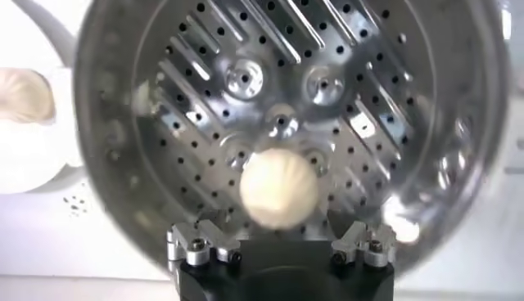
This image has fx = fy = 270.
breadth of the bun @ (278, 188)	7 centimeters.
camera-to-bun @ (278, 188) distance	23 centimeters.
the basket @ (409, 98) camera distance	25 centimeters.
measured distance the bun @ (278, 188) to the basket @ (409, 98)	15 centimeters.
